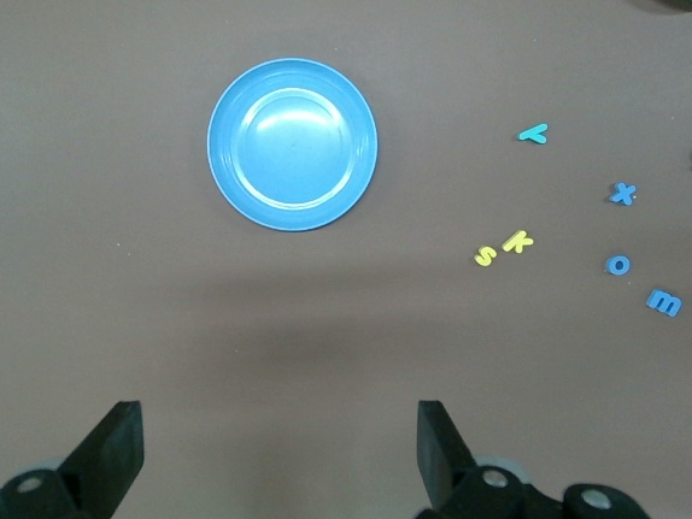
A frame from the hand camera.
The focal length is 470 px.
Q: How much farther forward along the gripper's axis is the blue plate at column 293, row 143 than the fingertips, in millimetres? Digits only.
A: 408
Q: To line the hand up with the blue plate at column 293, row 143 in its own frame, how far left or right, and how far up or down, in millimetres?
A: left: 11; up: 136
